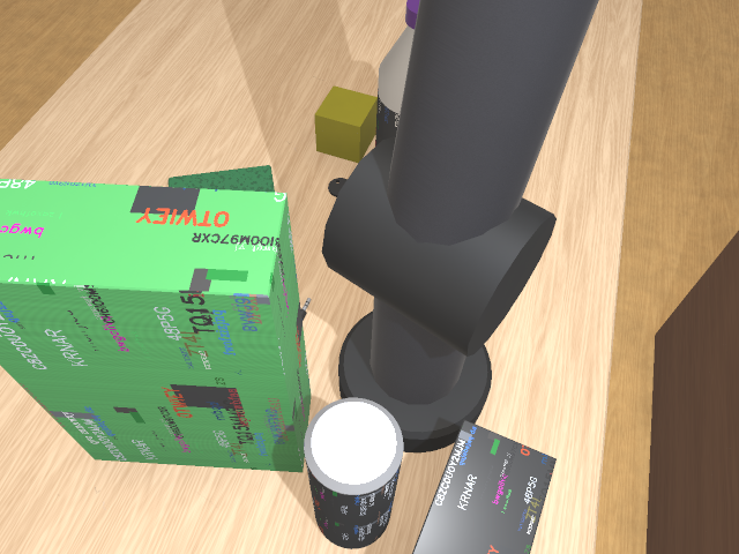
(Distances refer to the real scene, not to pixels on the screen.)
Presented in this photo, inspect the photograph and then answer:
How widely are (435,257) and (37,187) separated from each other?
194mm

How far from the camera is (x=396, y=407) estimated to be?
442 millimetres

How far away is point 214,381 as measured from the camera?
12.97 inches

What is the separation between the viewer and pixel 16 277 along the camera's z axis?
261 mm

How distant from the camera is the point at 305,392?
17.13 inches

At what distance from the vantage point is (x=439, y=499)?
1.182 feet

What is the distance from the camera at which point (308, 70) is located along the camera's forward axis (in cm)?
71.9

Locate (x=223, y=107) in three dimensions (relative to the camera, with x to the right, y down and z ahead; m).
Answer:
(-0.161, -0.186, 0.678)

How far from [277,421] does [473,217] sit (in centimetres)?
17.6

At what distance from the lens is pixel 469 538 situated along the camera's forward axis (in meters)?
0.35

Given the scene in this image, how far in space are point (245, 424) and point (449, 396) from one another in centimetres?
15.2

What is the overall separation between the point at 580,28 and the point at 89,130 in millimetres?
569

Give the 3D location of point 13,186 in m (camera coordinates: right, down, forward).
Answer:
(-0.170, -0.043, 0.291)

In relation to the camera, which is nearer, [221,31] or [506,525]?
[506,525]

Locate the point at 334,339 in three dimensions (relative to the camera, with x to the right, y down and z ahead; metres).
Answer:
(-0.029, 0.052, 0.513)

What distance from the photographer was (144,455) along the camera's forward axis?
1.425 ft

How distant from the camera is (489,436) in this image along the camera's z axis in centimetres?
38.3

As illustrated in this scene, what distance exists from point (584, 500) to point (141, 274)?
34.8 centimetres

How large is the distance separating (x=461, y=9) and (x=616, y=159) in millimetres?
478
